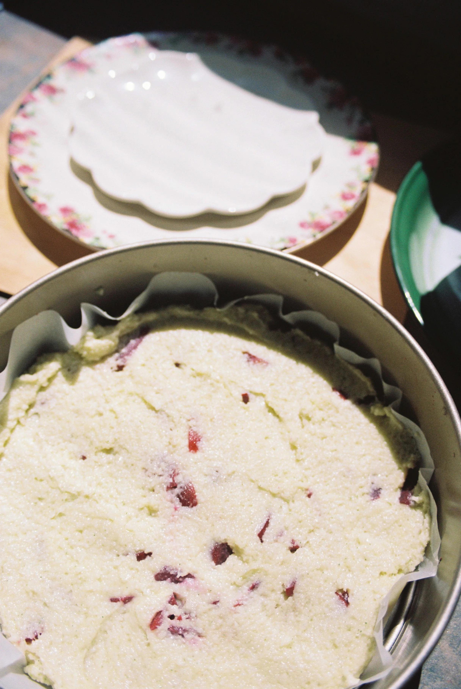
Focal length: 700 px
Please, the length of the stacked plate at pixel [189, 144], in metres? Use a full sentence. The length of the stacked plate at pixel [189, 144] is about 0.233 metres.
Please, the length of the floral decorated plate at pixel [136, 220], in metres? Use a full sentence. The length of the floral decorated plate at pixel [136, 220] is about 0.231 metres.
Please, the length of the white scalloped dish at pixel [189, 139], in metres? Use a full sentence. The length of the white scalloped dish at pixel [189, 139] is about 0.157 metres.
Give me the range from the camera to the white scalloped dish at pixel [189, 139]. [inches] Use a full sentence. The estimated depth of the white scalloped dish at pixel [189, 139] from the camera is 17.4 inches.
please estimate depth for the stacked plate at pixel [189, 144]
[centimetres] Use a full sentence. The distance from the camera to the stacked plate at pixel [189, 144] is 44.1 centimetres.
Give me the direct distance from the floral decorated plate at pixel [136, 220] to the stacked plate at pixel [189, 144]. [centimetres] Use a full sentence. As the crow flies, the floral decorated plate at pixel [136, 220] to the stacked plate at pixel [189, 144] is 6.6 centimetres.
